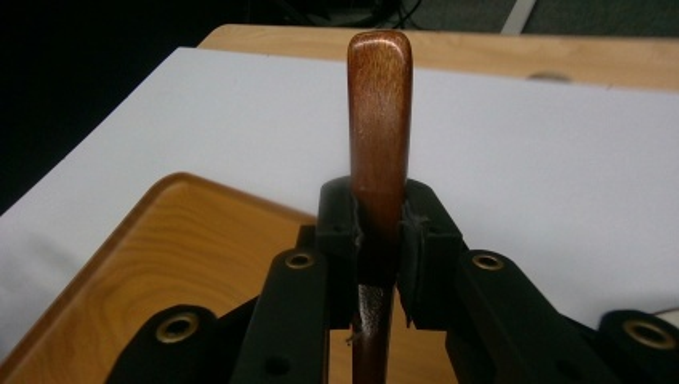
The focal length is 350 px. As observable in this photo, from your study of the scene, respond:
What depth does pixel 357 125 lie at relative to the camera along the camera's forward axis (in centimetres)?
8.1

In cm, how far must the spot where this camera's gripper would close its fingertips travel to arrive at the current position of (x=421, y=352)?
15.6

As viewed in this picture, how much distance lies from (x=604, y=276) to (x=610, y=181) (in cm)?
7.9

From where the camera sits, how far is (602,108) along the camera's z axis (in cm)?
30.1

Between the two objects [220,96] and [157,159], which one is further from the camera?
[220,96]

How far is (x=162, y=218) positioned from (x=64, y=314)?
0.392 ft

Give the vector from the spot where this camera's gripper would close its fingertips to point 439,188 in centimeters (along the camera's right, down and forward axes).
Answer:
(7.8, -1.3, 18.5)

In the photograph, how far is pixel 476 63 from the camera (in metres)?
0.402

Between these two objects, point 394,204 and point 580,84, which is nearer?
point 394,204

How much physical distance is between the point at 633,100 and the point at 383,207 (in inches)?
13.07

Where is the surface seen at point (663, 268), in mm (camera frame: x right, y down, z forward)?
(209, 48, 221)

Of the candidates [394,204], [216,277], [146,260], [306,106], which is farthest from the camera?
[306,106]

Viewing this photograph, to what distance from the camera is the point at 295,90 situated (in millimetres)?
430

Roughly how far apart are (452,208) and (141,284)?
0.936ft

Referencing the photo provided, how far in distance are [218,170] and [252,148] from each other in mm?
44

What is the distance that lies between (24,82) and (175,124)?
21.64 inches

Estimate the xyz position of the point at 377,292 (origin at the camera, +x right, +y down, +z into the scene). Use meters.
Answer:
(0.010, 0.026, 0.092)

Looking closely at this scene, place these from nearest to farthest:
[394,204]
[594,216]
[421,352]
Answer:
[394,204], [421,352], [594,216]

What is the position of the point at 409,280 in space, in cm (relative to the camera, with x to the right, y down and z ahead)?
(1.7, 2.1, 8.2)

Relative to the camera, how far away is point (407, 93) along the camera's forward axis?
0.078 metres

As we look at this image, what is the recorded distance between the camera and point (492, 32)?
1395 mm

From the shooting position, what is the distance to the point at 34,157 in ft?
2.380

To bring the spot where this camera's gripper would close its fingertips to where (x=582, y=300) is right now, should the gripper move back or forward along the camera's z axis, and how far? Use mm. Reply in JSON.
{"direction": "forward", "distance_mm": 110}

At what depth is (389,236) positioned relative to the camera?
0.293 ft

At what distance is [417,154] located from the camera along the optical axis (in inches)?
12.77

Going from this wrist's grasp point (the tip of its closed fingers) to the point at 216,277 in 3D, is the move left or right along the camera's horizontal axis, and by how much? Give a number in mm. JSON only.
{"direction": "left", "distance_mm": 114}
